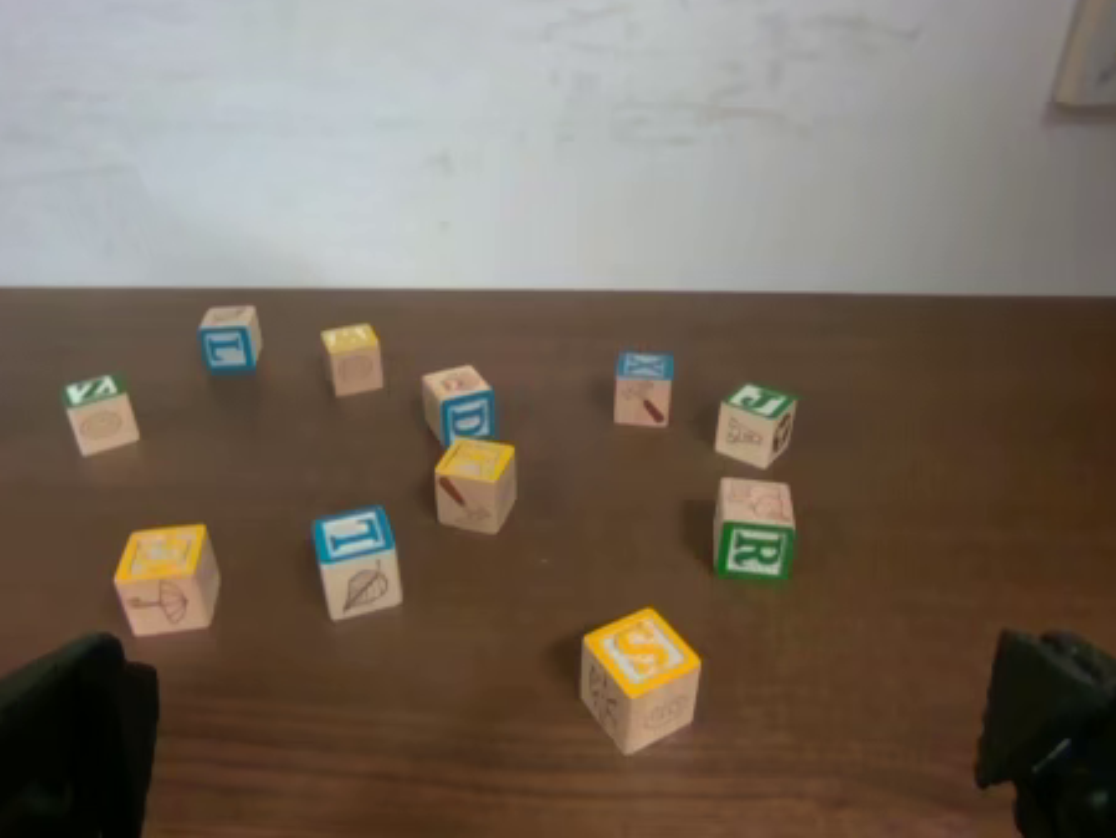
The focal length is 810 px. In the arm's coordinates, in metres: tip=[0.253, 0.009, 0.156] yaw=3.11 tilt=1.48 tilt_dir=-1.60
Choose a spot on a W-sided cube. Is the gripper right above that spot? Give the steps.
W-sided cube: at (354, 543)
Going straight down, the gripper lands: below the picture
Error right in the picture ≈ -0.073 m
Error up in the picture ≈ 0.182 m
Picture right, in the arm's axes = (cos(yaw), sin(yaw)) = (cos(3.11), sin(3.11)) = (-1.000, 0.032)
Picture up, in the arm's axes = (-sin(yaw), cos(yaw)) = (-0.032, -1.000)
Move = error right × picture right + error up × picture up = -0.073 × (-1.000, 0.032) + 0.182 × (-0.032, -1.000) = (0.067, -0.184) m
Target = tip + move = (0.253, 0.009) + (0.067, -0.184) = (0.320, -0.175) m
Length of the move = √(0.067² + (-0.184)²) = 0.196 m
Lined up (within 0.02 m)? 0.196 ≥ 0.02, so no
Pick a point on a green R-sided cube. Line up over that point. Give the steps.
Green R-sided cube: at (751, 538)
Going straight down, the gripper lands: below the picture
Error right in the picture ≈ 0.089 m
Error up in the picture ≈ 0.197 m
Picture right, in the arm's axes = (cos(yaw), sin(yaw)) = (cos(3.11), sin(3.11)) = (-1.000, 0.032)
Picture up, in the arm's axes = (-sin(yaw), cos(yaw)) = (-0.032, -1.000)
Move = error right × picture right + error up × picture up = 0.089 × (-1.000, 0.032) + 0.197 × (-0.032, -1.000) = (-0.095, -0.194) m
Target = tip + move = (0.253, 0.009) + (-0.095, -0.194) = (0.158, -0.185) m
Length of the move = √((-0.095)² + (-0.194)²) = 0.216 m
Lined up before moving (within 0.02 m)? 0.216 ≥ 0.02, so no
